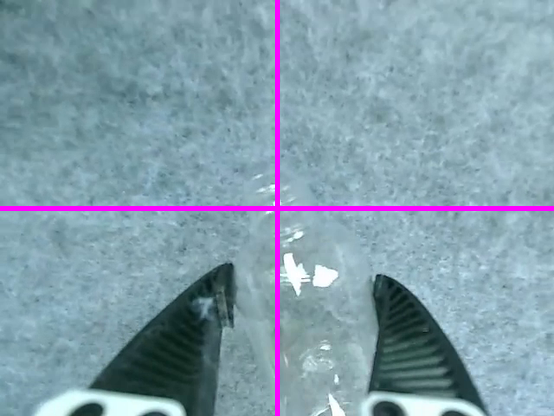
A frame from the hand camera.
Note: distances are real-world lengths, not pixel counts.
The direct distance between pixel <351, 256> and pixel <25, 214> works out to 114 mm.
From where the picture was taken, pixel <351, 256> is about 142 mm away.
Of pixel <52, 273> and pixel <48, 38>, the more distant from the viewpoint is pixel <52, 273>.
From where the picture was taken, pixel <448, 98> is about 127 mm away.
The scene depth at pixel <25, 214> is 134 mm.
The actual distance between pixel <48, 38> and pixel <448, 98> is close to 125 mm.
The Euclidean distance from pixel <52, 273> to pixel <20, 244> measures 15 mm.
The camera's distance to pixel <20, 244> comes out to 137 mm.
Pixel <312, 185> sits 135 mm from the camera.
